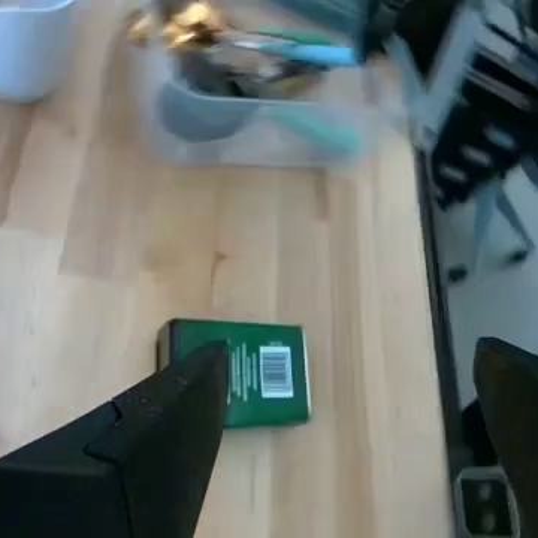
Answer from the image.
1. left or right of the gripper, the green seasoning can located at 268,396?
left
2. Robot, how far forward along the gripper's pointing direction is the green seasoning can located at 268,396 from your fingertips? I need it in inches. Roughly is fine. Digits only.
5
